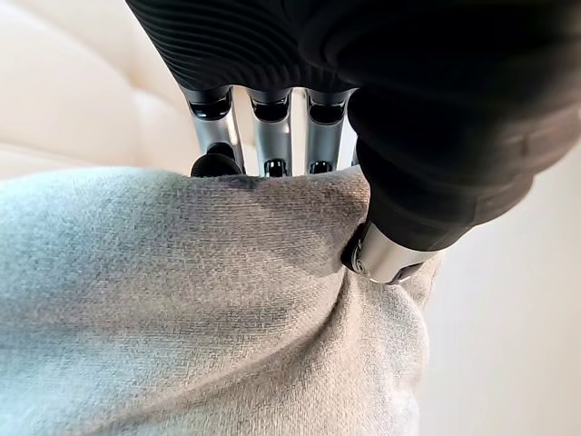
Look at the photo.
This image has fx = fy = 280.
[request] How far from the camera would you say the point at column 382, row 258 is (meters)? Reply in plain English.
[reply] The z-distance from the camera to the point at column 382, row 258 is 0.080 meters.
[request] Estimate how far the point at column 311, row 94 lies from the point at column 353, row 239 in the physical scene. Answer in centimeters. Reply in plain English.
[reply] Going straight from the point at column 353, row 239 to the point at column 311, row 94 covers 5.2 centimeters.
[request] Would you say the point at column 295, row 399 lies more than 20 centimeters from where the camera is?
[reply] no
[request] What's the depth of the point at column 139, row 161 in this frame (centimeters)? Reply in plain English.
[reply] The point at column 139, row 161 appears at a camera distance of 56.8 centimeters.
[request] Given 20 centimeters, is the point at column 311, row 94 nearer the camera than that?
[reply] yes
